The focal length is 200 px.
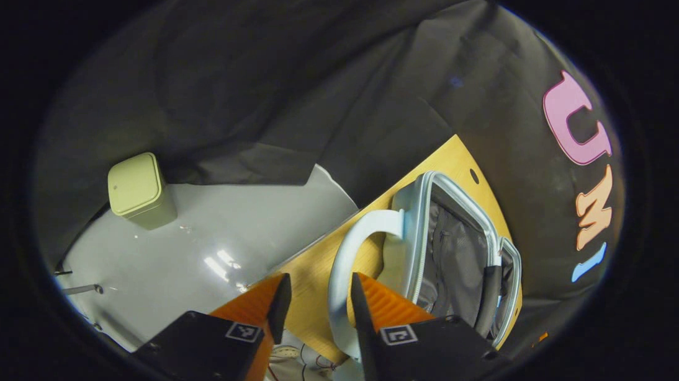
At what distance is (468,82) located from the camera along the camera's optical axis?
17.69 inches

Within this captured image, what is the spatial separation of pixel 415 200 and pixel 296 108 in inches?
21.79

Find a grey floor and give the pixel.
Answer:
(221,236)

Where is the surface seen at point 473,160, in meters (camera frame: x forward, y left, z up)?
(0.578, -0.472, 0.123)

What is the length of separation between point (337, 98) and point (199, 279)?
3.061ft

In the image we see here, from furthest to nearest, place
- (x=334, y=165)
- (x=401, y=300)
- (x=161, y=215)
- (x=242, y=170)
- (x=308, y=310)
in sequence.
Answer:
(x=334, y=165)
(x=242, y=170)
(x=161, y=215)
(x=308, y=310)
(x=401, y=300)

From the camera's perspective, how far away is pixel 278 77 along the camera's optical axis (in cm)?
40.3

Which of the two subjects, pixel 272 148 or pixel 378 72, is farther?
pixel 272 148

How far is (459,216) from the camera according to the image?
242 mm

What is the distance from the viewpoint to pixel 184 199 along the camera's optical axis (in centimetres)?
64.9

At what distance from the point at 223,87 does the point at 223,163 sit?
0.384 m

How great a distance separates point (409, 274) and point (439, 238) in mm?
103

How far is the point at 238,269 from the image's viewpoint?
66.9cm

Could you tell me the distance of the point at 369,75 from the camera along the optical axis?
567 millimetres

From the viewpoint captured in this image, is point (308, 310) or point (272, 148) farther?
point (272, 148)

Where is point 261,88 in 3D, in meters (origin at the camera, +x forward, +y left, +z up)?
(0.409, 0.189, 0.292)

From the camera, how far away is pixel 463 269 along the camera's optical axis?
21.4cm

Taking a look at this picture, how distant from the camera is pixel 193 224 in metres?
0.639

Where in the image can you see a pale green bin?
[138, 191]
